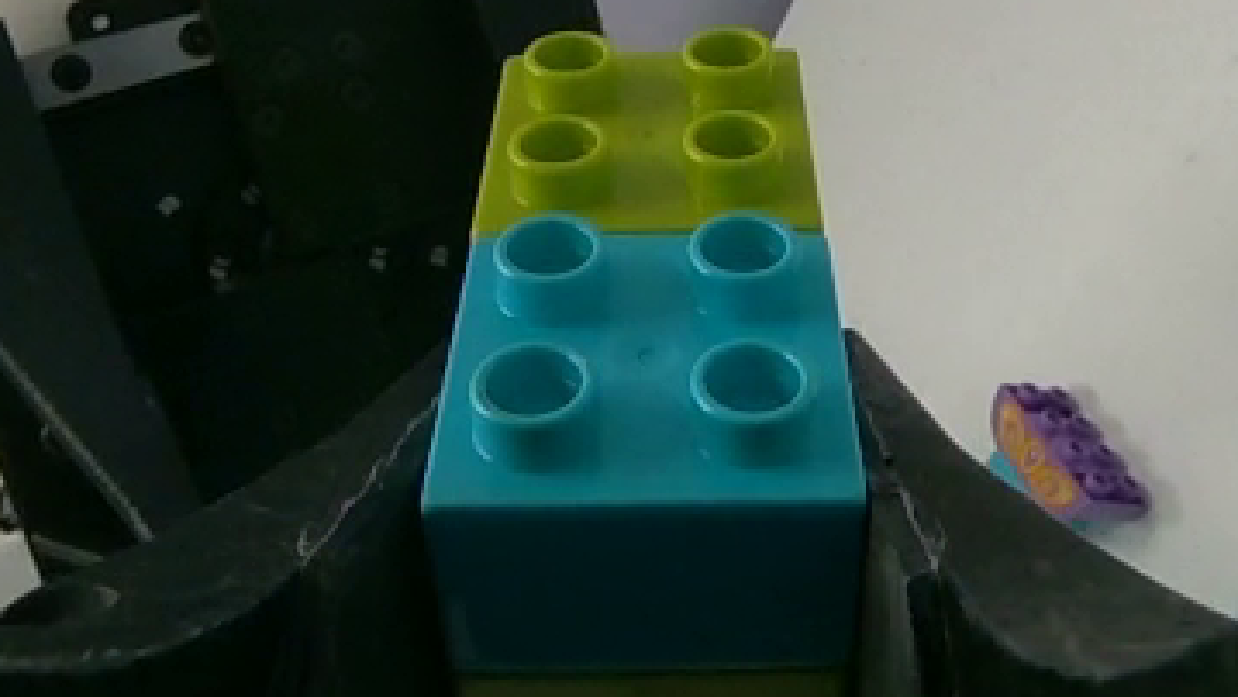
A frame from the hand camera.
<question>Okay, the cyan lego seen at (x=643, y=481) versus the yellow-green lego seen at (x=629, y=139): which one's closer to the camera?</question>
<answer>That would be the cyan lego.</answer>
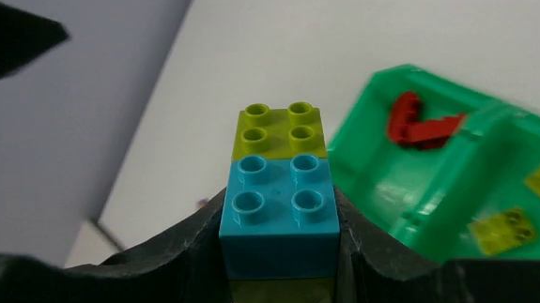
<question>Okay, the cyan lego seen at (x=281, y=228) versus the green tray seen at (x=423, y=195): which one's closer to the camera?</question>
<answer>That would be the cyan lego.</answer>
